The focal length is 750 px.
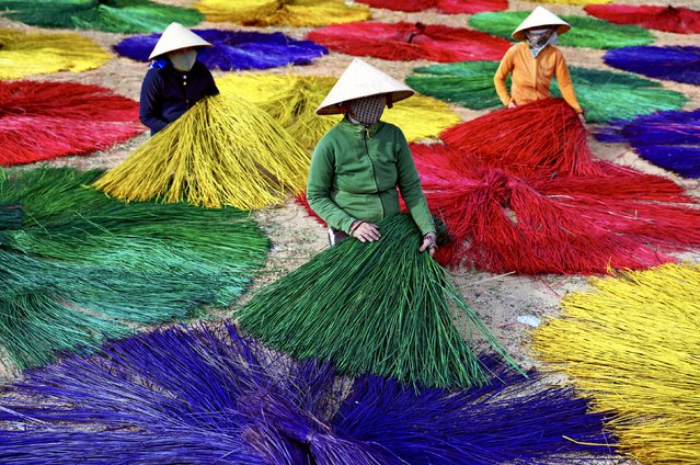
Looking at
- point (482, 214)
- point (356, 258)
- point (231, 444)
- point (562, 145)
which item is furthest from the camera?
point (562, 145)

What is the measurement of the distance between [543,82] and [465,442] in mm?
3101

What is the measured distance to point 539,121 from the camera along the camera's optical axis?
14.6ft

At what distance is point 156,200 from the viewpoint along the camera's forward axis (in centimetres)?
375

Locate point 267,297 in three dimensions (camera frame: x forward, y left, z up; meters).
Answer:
(2.68, 0.29, -0.23)

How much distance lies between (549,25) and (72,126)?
3038 mm

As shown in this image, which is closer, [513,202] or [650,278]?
[650,278]

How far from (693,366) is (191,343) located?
163 centimetres

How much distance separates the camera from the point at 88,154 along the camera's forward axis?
4.54 m

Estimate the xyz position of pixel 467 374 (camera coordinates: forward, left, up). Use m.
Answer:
(2.36, -0.37, -0.45)

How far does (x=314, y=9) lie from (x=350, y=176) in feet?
22.0

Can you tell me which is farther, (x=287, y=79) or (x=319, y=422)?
(x=287, y=79)

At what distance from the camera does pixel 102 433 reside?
2082 mm

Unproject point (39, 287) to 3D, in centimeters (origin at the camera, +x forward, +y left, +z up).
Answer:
(292, 121, -22)

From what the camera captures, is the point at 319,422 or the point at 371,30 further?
the point at 371,30

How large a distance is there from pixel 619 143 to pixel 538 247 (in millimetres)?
1922

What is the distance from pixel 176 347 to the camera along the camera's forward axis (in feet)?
8.26

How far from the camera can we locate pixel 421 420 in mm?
2160

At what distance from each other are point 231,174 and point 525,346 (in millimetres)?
1912

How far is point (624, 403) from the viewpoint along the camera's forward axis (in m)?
2.25

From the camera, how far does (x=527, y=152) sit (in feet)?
14.3

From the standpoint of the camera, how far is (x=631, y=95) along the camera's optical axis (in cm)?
582

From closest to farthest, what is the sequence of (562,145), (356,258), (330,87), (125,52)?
(356,258) < (562,145) < (330,87) < (125,52)
